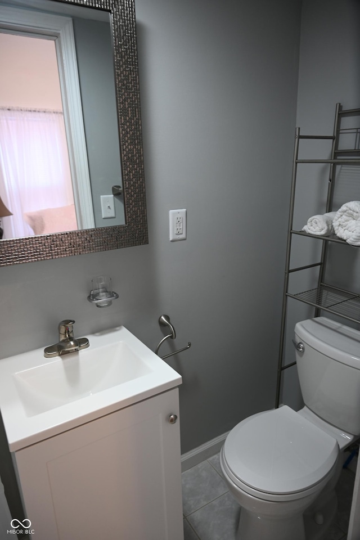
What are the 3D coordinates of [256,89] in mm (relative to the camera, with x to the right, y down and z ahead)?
(335, -793, 1559)

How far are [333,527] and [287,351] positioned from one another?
819 mm

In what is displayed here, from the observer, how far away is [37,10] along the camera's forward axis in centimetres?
104

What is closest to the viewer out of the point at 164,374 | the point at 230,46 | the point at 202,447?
the point at 164,374

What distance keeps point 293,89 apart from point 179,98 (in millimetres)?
656

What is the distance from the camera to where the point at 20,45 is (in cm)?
103

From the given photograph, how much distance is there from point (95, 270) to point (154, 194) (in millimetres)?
369

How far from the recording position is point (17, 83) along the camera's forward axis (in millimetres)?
1022

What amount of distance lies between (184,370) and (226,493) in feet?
2.01

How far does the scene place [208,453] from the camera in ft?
6.11

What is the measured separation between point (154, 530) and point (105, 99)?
1.43m

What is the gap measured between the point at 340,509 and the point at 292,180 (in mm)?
1478

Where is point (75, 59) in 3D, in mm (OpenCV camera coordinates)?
(-332, -665, 1122)

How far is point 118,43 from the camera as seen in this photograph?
3.74 ft

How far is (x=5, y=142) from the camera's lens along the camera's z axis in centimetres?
104

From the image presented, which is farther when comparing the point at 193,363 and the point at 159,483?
the point at 193,363

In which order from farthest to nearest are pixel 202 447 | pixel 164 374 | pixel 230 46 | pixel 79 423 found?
pixel 202 447
pixel 230 46
pixel 164 374
pixel 79 423

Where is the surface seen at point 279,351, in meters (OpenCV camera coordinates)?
(0.51, 0.42, 1.83)

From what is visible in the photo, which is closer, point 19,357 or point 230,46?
point 19,357

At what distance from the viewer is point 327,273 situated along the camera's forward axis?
1738mm

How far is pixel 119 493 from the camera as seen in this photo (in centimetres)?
104

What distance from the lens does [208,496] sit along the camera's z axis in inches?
65.2

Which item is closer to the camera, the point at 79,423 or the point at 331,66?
the point at 79,423
